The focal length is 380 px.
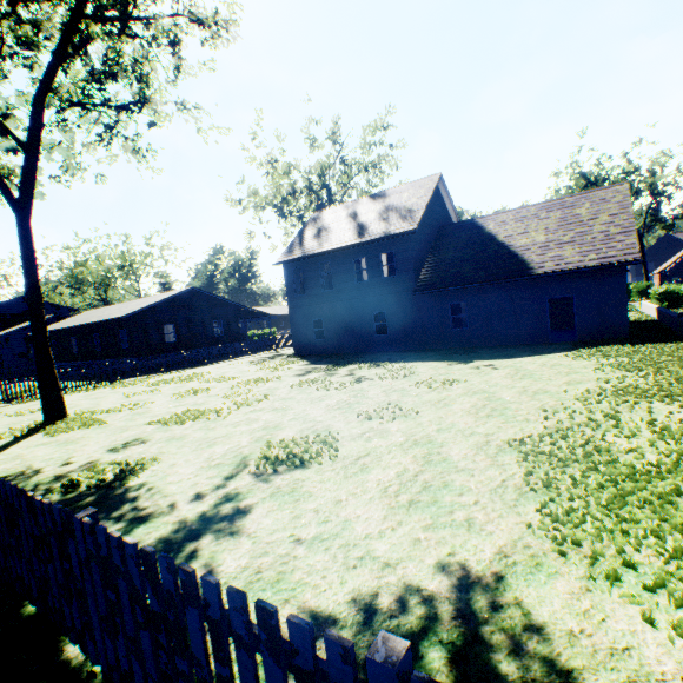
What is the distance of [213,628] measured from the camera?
73.3 inches

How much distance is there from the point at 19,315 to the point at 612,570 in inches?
2622

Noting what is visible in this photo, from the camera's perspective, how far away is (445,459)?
19.8ft

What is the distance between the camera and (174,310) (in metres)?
33.5

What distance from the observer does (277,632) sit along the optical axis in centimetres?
159

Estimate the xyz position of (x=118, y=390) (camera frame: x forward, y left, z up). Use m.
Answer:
(20.18, 11.80, -2.58)

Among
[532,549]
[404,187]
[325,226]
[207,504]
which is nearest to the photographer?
[532,549]

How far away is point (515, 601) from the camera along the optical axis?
3.05m

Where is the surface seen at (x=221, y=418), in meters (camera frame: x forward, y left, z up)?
(10.84, 3.41, -2.20)

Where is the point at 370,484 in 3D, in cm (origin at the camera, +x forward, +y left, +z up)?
(550, -43, -210)

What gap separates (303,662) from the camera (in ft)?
4.95

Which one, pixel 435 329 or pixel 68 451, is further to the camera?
pixel 435 329

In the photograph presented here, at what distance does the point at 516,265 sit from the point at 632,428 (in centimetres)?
1469

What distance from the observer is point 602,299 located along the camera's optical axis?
56.0 ft

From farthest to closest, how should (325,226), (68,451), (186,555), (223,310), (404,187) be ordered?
1. (223,310)
2. (325,226)
3. (404,187)
4. (68,451)
5. (186,555)

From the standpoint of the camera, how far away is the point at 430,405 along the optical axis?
9470 mm

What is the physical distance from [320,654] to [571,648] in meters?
1.80

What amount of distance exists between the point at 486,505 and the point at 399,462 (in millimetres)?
1834

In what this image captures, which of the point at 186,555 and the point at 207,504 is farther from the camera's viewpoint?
the point at 207,504

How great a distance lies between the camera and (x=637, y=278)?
76.0 meters

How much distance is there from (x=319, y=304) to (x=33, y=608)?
23294 millimetres

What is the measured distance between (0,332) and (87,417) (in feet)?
150

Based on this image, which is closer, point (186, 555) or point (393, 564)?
point (393, 564)
